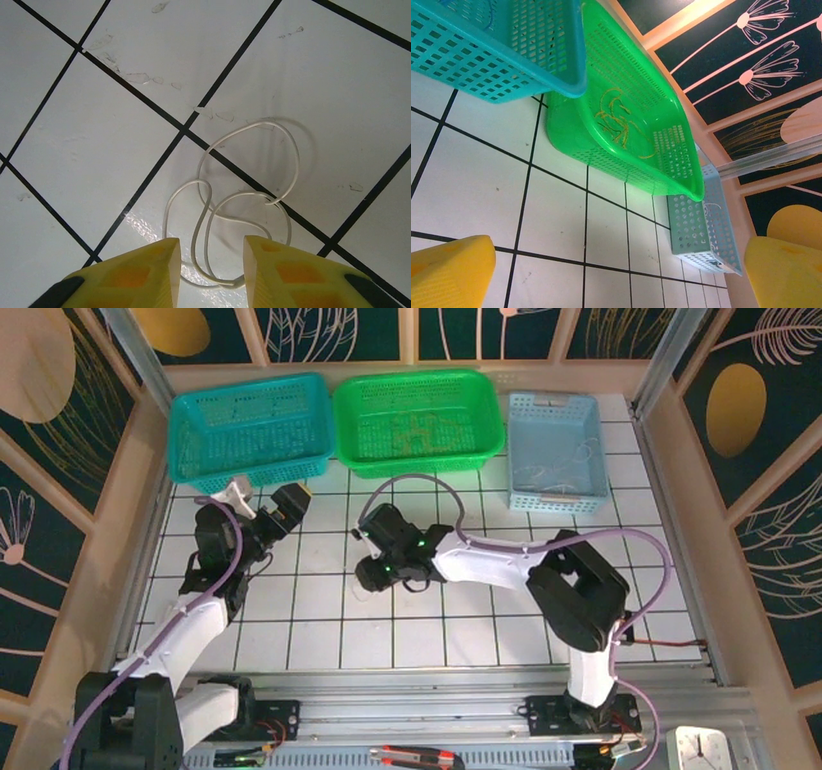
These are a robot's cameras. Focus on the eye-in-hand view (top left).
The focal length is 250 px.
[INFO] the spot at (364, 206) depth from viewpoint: 12 cm.
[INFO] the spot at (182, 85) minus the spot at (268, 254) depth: 8 cm.
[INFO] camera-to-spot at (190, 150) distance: 15 cm.
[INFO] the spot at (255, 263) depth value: 7 cm.
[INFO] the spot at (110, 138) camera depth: 16 cm.
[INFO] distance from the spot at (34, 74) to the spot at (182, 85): 12 cm.
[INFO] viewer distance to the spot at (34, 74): 18 cm.
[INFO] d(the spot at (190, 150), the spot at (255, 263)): 9 cm.
